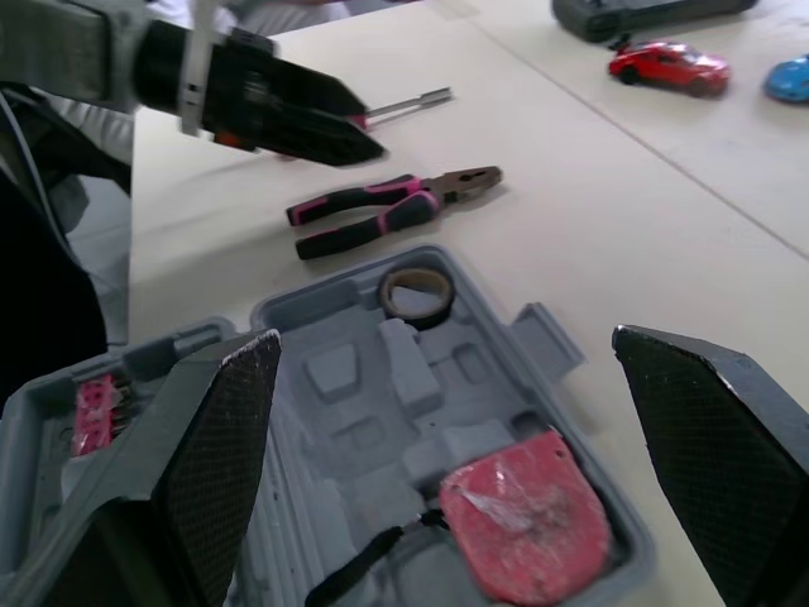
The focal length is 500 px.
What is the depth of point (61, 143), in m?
0.82
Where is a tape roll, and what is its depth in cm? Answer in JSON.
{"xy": [431, 281], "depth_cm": 29.1}
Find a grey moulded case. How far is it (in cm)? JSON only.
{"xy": [386, 405], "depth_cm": 24.2}
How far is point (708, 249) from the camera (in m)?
0.29
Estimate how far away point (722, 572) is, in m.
0.07
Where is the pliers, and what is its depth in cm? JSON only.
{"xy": [413, 199], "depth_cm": 33.6}
